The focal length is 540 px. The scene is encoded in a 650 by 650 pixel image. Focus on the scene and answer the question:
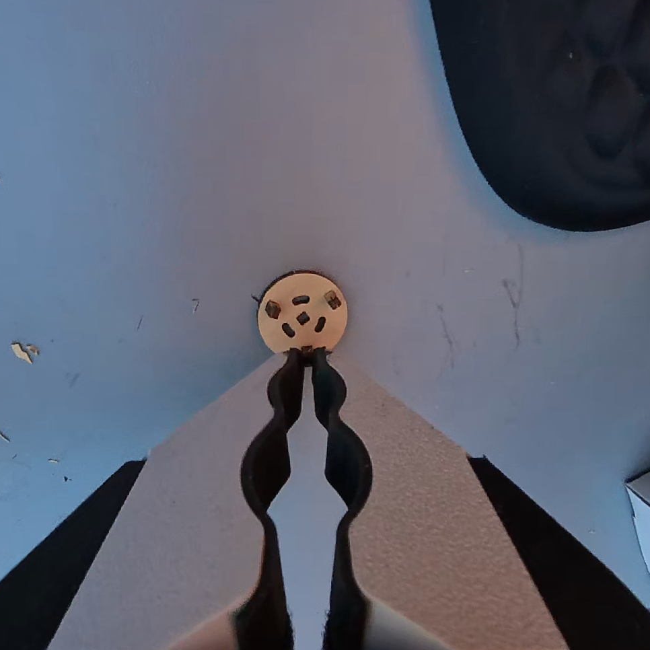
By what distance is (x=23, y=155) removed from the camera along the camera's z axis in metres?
0.13

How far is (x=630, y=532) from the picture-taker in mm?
215

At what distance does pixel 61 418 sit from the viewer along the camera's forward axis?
0.500 ft

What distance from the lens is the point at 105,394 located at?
153 mm

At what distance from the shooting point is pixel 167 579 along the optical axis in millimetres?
69

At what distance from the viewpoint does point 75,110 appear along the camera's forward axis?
0.13 meters

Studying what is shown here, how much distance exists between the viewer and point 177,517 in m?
0.08

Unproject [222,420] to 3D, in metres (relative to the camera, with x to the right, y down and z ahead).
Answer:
(-0.020, 0.020, 0.104)

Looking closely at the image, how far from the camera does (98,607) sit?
65mm

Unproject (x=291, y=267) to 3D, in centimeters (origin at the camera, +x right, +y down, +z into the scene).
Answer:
(-1.0, -1.3, 15.4)

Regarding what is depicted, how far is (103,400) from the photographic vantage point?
6.05 inches
